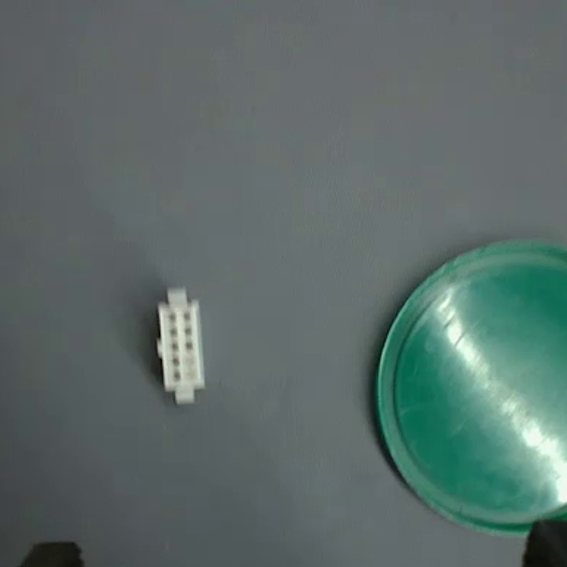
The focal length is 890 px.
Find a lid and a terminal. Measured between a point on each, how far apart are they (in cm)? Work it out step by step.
Lid: pixel (522, 386), depth: about 26.8 cm
Terminal: pixel (183, 342), depth: about 24.4 cm
Offset across the image: about 10.0 cm
Depth offset = 26.8 - 24.4 = 2.4 cm
Distance = sqrt(offset across the image^2 + depth offset^2) = sqrt(10.0^2 + 2.4^2) = 10.3 cm
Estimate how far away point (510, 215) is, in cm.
26.9
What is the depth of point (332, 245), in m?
0.266
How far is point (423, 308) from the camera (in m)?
0.266
